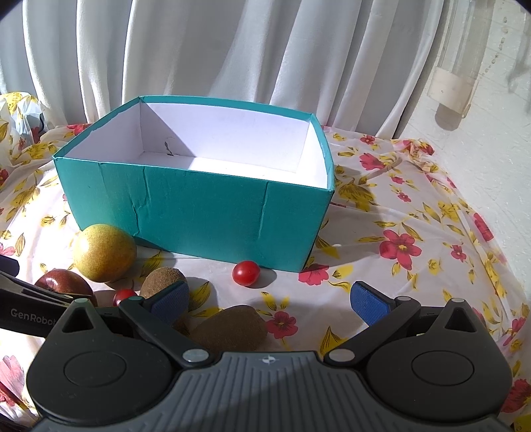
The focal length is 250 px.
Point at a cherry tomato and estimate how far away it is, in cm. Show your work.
Pixel: (245, 272)
Edges: (236, 283), (256, 263)
Apparent size = sqrt((256 - 236)^2 + (283 - 263)^2) = 28 px
Real size: about 2.7 cm
Distance from the camera = focal length * real size / apparent size = 250 * 2.7 / 28 = 24.1 cm
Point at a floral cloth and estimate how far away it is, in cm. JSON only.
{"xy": [414, 239], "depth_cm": 34.0}
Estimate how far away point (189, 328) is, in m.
0.20
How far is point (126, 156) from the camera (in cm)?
34.0
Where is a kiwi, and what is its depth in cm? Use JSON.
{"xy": [233, 327], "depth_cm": 17.9}
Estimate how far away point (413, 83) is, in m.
0.50
